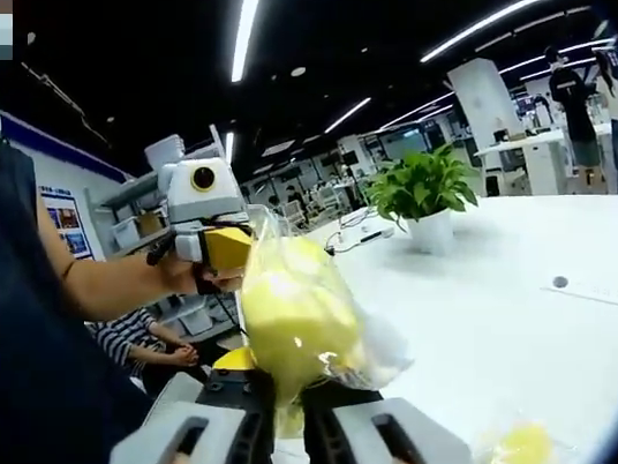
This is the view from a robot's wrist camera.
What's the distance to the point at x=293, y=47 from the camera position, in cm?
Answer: About 239.3 centimeters.
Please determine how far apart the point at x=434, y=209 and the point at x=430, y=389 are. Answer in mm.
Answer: About 515 millimeters.
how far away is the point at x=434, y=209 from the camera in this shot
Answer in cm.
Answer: About 65.1 centimeters.
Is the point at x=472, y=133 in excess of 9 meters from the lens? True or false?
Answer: False.
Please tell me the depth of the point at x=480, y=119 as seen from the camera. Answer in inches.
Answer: About 140.9 inches.
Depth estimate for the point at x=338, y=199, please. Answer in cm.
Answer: About 547.6 centimeters.
